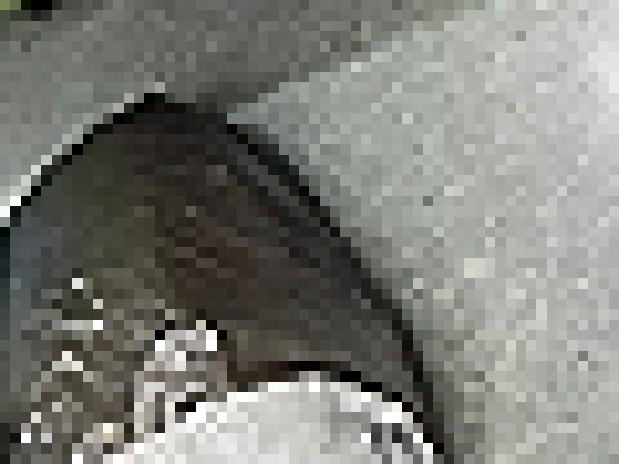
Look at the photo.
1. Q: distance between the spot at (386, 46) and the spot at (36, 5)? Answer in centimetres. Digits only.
41.1
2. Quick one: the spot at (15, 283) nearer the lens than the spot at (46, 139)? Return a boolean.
True
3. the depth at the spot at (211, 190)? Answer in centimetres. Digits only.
60.4
